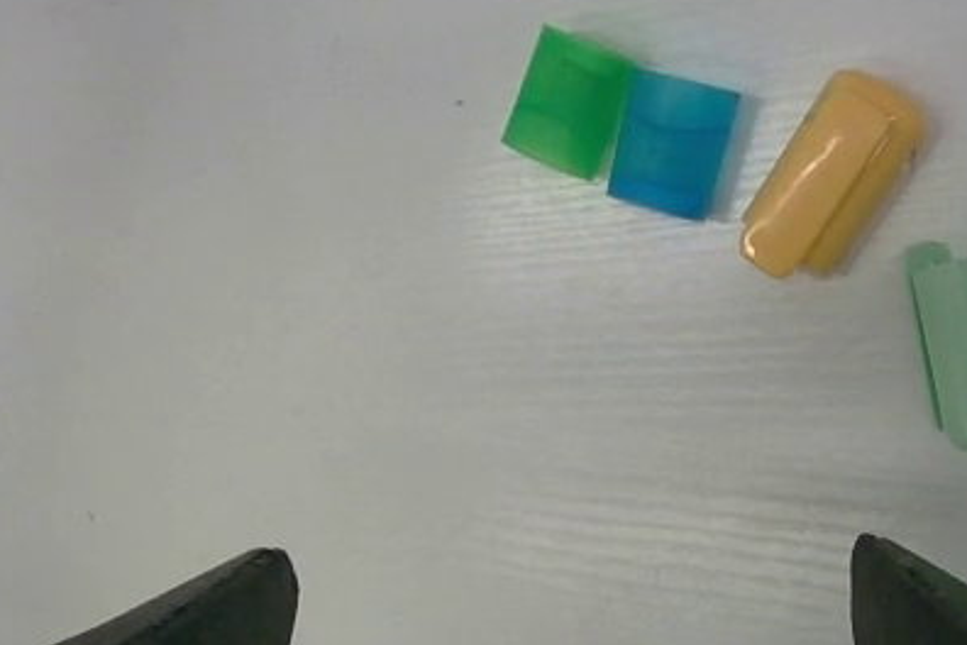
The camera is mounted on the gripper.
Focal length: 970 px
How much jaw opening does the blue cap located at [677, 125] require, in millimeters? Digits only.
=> 25
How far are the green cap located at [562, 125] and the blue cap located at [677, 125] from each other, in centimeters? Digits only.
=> 3.1
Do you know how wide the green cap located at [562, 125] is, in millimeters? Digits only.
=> 25
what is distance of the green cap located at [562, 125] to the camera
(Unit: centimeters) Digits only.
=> 23.5
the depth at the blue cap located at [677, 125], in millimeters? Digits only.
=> 220
